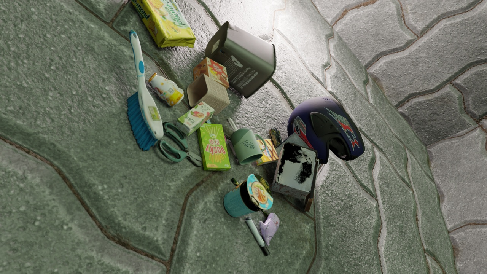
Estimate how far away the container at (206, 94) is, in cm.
115.9
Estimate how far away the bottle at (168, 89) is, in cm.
104.3
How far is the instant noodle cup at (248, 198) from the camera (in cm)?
103.5
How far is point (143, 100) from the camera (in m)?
0.905
